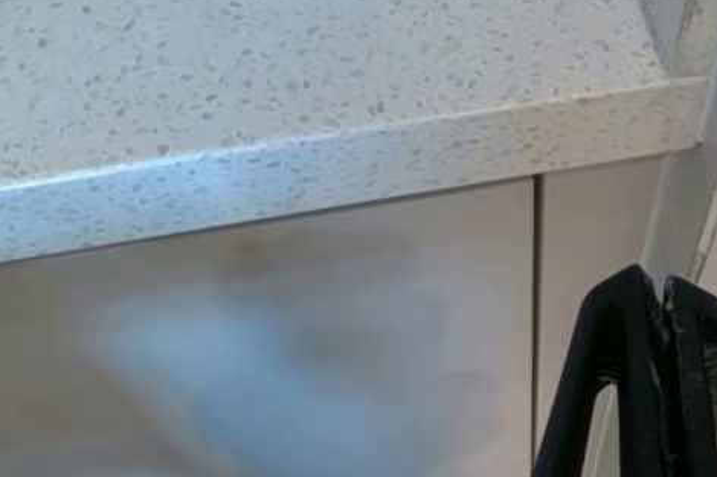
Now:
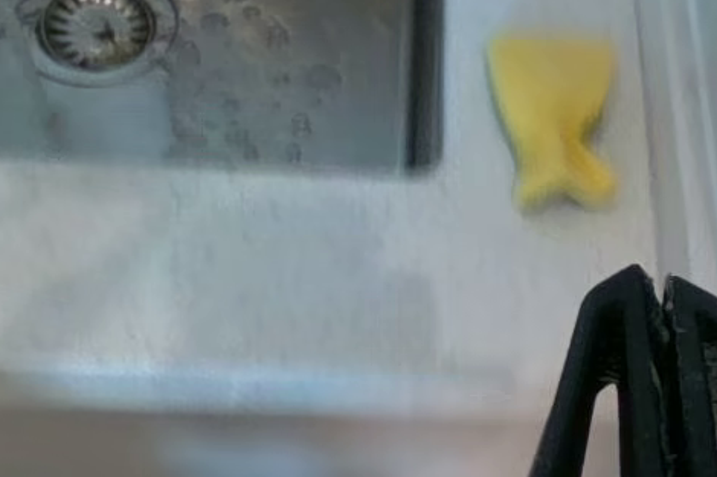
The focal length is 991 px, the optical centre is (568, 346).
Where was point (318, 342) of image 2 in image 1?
[200, 116]
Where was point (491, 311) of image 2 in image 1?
[421, 38]
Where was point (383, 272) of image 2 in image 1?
[271, 17]
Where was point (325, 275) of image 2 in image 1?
[196, 34]
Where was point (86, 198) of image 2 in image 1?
out of view
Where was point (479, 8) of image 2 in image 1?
out of view
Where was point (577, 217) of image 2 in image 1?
out of view
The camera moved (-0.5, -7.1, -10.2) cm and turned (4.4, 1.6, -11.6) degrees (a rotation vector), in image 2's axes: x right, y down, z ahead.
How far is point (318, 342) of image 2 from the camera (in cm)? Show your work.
Match in image 1: (200, 116)
Lens distortion: small
With the camera's turn undone = (200, 116) rotated by (-4.4, -1.6, 11.6) degrees = (221, 121)
Shift in y = 121 - 342 = -221 px
Pixels from centre = 121 - 346 = -225 px
Depth = (focal length * move down - pixels from centre * move ahead) / shift = (991 * (-7.1) - (-225) * (-10.2)) / (-221) = (-7036.1 - 2295) / (-221) = -9331.1 / (-221) = 42.2 cm
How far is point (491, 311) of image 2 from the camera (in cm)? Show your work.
Match in image 1: (421, 38)
Lens distortion: small
With the camera's turn undone = (421, 38) rotated by (-4.4, -1.6, 11.6) degrees = (453, 93)
Shift in y = 93 - 311 = -218 px
Pixels from centre = 93 - 346 = -253 px
Depth = (focal length * move down - pixels from centre * move ahead) / shift = (991 * (-7.1) - (-253) * (-10.2)) / (-218) = (-7036.1 - 2580.6) / (-218) = -9616.7 / (-218) = 44.1 cm
